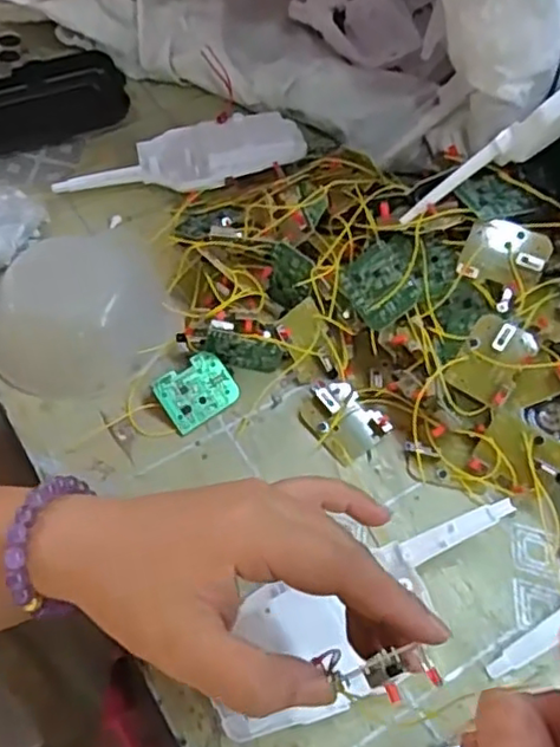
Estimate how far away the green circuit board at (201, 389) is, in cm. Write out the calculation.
Opposite edges: (164, 412), (228, 370)
True size ≈ 4.3 cm
Size in the image = sqrt((228 - 164)^2 + (412 - 370)^2) = 77 px
Focal length ≈ 700 px
Distance from the camera = focal length * true size / size in the image = 700 * 4.3 / 77 = 39.1 cm
